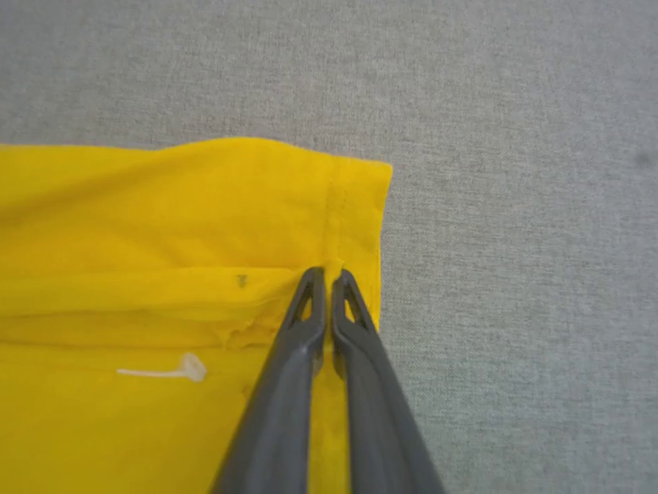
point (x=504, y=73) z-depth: 0.16 meters.
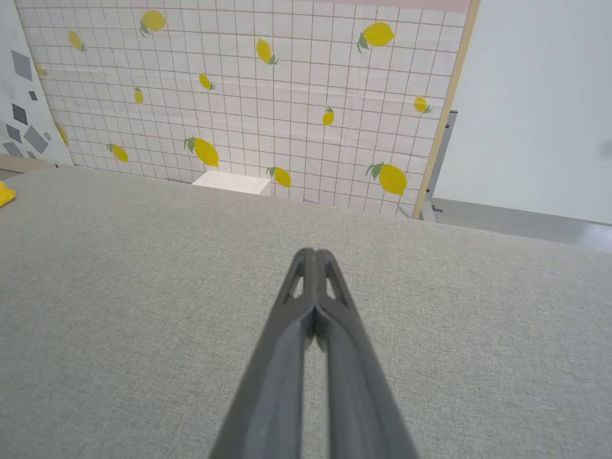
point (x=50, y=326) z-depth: 0.26 meters.
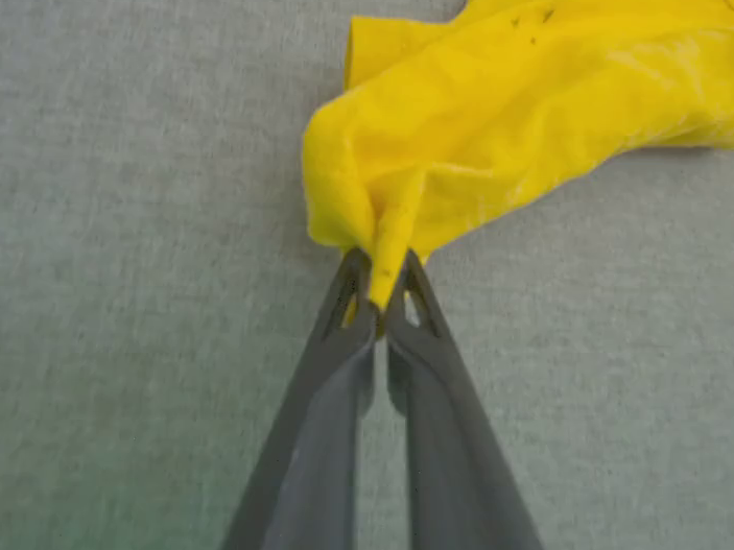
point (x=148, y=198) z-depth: 0.12 meters.
